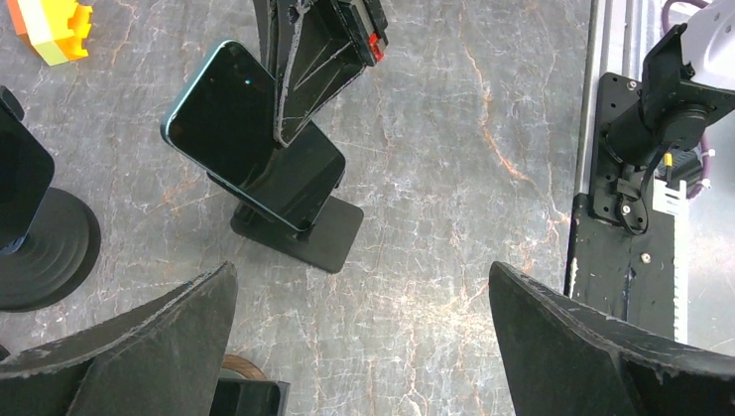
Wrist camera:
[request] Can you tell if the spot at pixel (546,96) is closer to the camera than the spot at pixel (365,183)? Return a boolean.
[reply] false
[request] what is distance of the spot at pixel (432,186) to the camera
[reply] From where the picture was taken, the spot at pixel (432,186) is about 45.3 cm away.
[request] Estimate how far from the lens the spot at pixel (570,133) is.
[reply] The distance from the camera to the spot at pixel (570,133) is 50.2 cm.
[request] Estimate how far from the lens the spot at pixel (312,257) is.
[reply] Measured from the camera, the spot at pixel (312,257) is 40.5 cm away.
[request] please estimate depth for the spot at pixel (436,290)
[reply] From the lens, the spot at pixel (436,290) is about 41.4 cm away.
